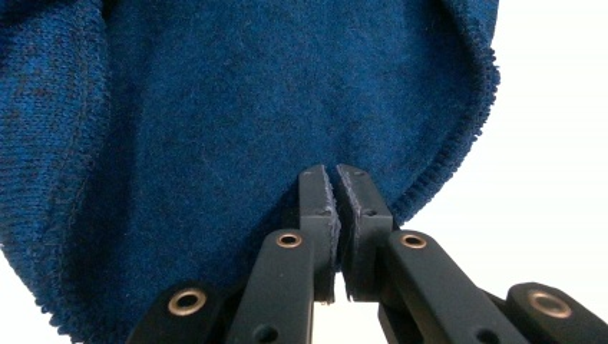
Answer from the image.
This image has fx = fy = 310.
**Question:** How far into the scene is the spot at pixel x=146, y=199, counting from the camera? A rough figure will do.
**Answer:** 10 centimeters

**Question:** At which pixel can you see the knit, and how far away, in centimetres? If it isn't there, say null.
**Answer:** x=250, y=93, 11 centimeters

